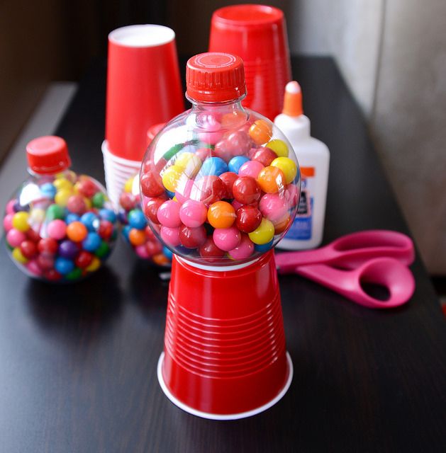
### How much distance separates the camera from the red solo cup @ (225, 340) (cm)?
About 62.2cm.

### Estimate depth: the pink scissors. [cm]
About 77.2cm.

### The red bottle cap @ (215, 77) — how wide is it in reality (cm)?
About 3.6cm.

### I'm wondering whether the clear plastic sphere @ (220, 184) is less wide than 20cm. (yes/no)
Yes.

